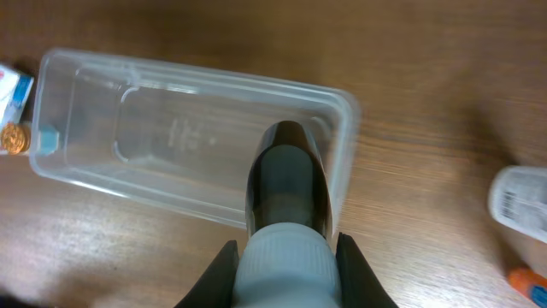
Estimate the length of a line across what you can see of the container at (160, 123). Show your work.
Real span ≈ 18.9 cm
Edges: (181, 212), (203, 69)
Apparent span = √((203 - 181)² + (212 - 69)²) = 145 px
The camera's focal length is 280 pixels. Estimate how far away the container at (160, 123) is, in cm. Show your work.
Distance = focal length · real span / apparent span = 280 · 18.9 / 145 = 36.5 cm
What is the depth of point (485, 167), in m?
0.300
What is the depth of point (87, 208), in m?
0.394
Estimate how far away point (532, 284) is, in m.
0.271
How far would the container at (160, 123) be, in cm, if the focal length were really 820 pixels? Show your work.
Distance = focal length · real span / apparent span = 820 · 18.9 / 145 = 106.9 cm
